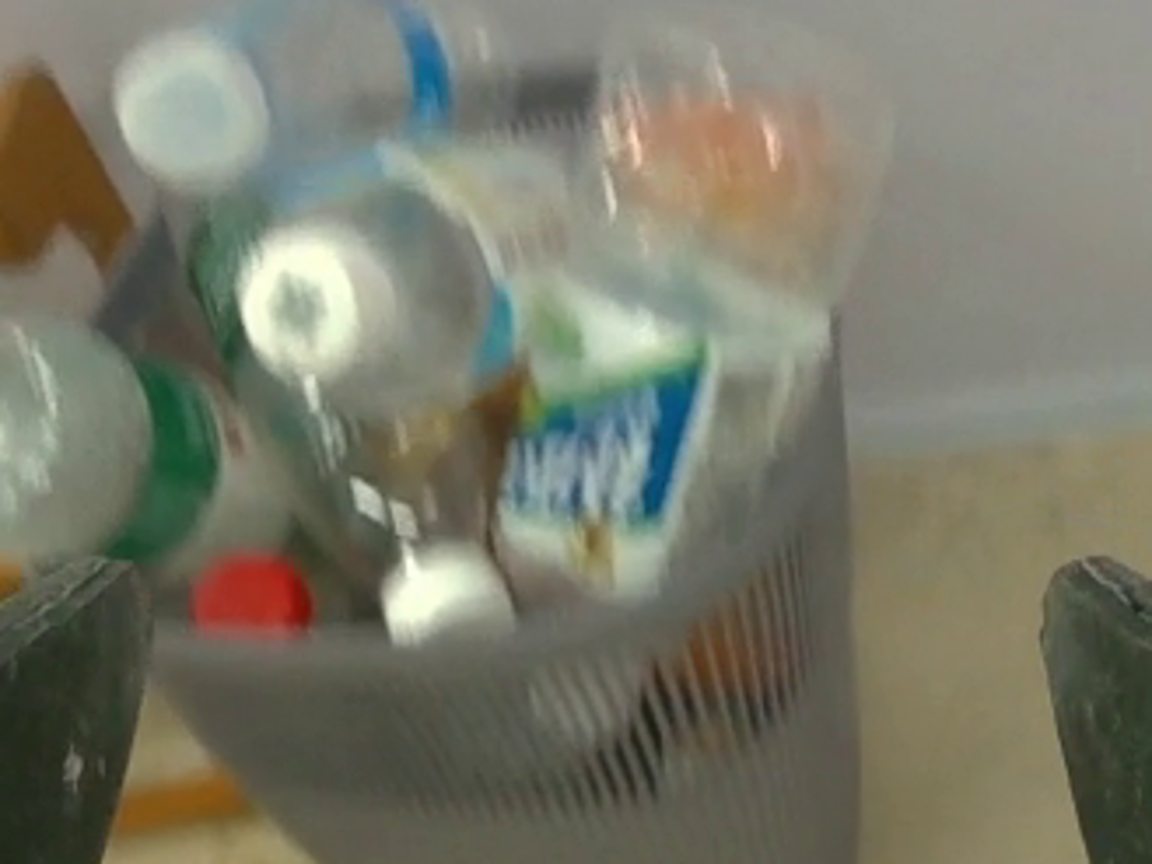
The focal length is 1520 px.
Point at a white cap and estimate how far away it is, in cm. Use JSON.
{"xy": [194, 110], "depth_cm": 34.2}
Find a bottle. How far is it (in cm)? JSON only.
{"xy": [71, 445], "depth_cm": 36.6}
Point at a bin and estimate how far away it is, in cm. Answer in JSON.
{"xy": [565, 792], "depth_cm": 44.3}
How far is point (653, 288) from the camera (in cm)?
36.1
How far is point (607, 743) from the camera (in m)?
0.424
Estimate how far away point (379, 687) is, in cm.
38.9
